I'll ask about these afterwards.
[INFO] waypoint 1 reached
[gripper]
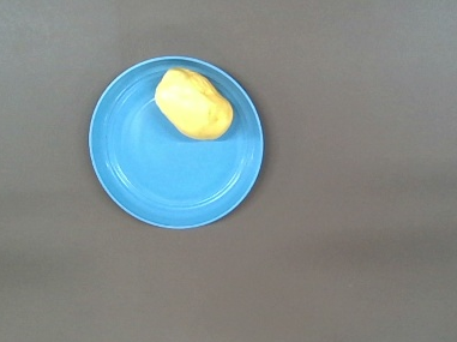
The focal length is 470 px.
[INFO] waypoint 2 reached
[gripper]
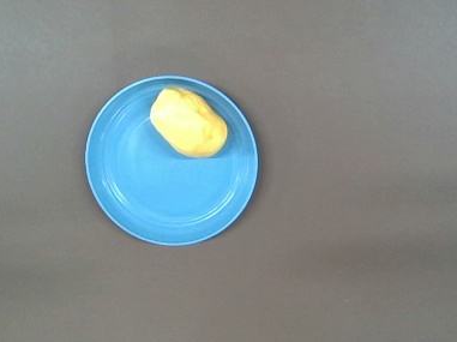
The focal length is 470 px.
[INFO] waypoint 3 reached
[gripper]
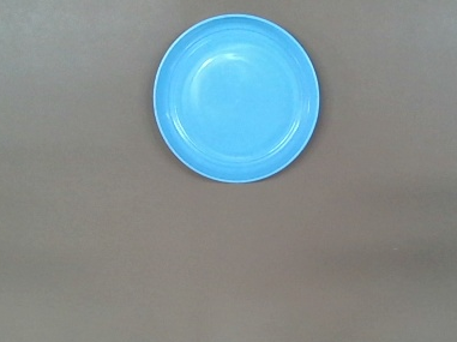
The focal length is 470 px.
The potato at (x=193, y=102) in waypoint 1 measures 6.1 centimeters across.
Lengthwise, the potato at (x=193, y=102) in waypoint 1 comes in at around 9.0 centimeters.
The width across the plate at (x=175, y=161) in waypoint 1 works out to 20.2 centimeters.
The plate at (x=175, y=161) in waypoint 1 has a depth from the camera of 55.4 centimeters.
